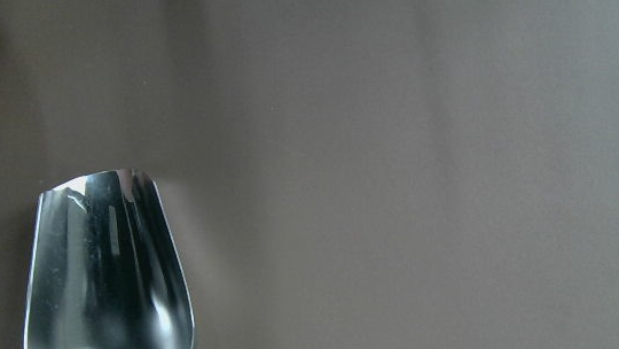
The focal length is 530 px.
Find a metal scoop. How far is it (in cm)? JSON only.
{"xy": [108, 333], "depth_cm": 30.9}
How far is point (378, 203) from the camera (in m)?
0.330
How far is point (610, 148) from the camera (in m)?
0.327
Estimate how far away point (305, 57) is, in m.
0.323
